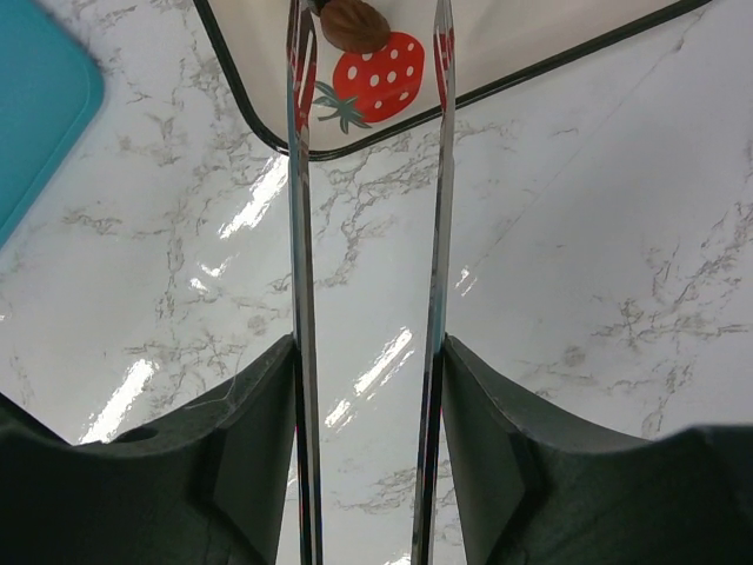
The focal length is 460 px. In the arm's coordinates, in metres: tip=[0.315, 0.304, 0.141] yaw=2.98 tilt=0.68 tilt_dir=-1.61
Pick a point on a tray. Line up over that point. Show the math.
Tray: at (511, 41)
Where the gripper would land: (392, 277)
Gap right in the picture ≈ 0.062 m
Gap up in the picture ≈ 0.126 m
Picture right, in the arm's axes = (cos(yaw), sin(yaw)) = (cos(2.98), sin(2.98)) = (-0.987, 0.161)
Picture up, in the arm's axes = (-sin(yaw), cos(yaw)) = (-0.161, -0.987)
Move = gap right * picture right + gap up * picture up = 0.062 * (-0.987, 0.161) + 0.126 * (-0.161, -0.987) = (-0.081, -0.114) m
Target = tip + move = (0.315, 0.304) + (-0.081, -0.114) = (0.234, 0.190) m
Distance to move = sqrt((-0.081)^2 + (-0.114)^2) = 0.140 m
Lined up to begin with (within 0.02 m)? 0.140 >= 0.02, so no
